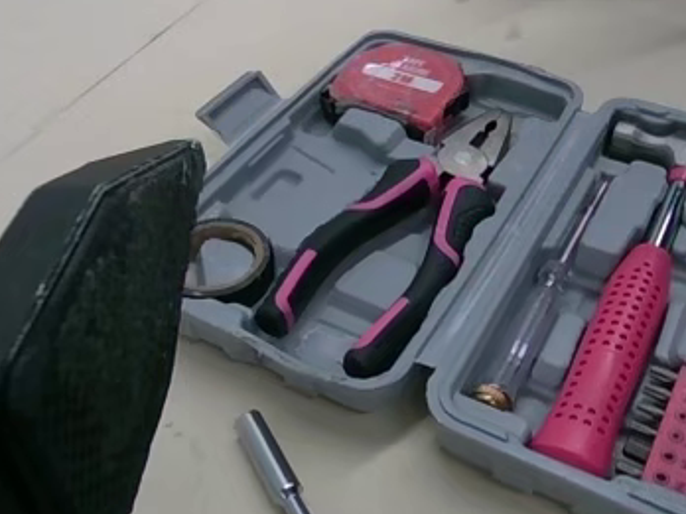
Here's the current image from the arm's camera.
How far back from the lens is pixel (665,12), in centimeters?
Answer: 44.1 cm
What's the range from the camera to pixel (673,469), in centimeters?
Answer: 21.7 cm
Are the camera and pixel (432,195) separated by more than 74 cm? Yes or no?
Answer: no
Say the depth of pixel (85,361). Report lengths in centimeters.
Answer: 6.9 cm
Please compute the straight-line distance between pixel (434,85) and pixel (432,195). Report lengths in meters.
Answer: 0.074 m
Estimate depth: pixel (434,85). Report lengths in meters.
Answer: 0.364 m
